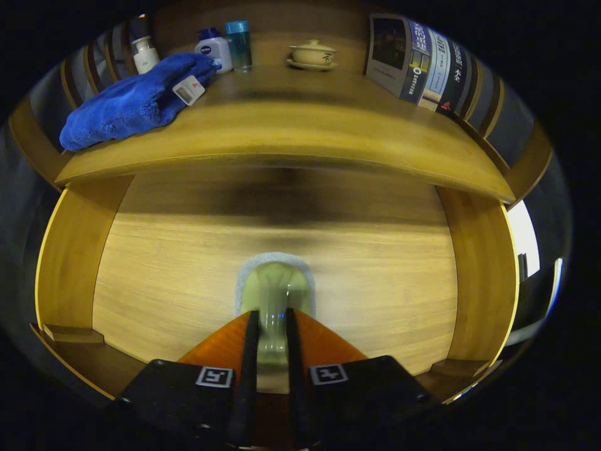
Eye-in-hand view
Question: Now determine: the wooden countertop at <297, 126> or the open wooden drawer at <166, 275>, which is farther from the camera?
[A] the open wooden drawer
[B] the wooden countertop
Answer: A

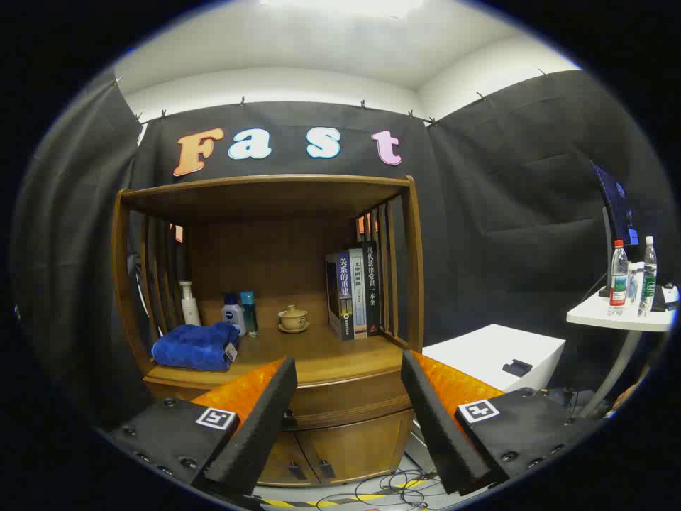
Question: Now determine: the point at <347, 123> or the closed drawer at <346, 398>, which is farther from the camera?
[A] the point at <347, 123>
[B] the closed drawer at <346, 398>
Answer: A

